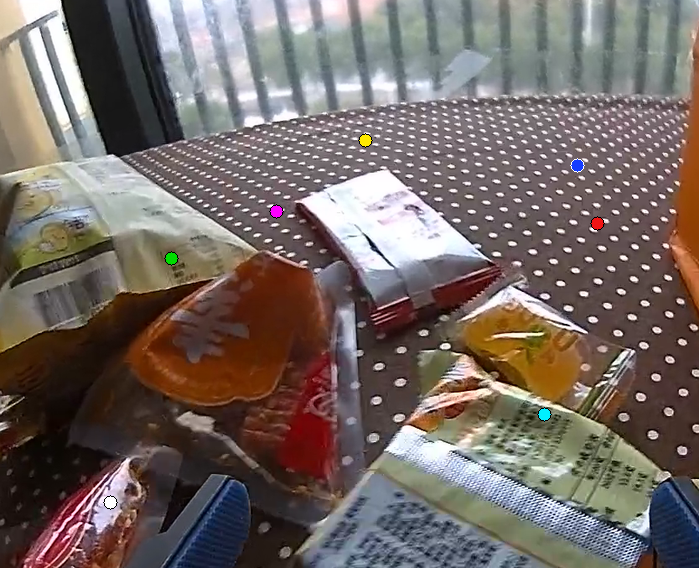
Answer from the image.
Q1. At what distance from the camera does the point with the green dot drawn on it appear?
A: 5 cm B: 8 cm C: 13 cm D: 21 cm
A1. D

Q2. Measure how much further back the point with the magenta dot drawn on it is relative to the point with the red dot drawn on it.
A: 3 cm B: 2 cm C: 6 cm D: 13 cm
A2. C

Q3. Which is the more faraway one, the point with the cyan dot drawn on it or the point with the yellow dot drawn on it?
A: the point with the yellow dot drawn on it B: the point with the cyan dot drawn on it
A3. A

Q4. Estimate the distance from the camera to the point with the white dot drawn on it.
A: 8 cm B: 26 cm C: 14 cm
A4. C

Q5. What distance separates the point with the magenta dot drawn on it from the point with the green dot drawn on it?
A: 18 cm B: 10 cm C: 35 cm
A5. B

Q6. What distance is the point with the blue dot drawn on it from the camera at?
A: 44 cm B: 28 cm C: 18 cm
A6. B

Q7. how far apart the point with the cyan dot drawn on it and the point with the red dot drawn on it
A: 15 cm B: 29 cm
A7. A

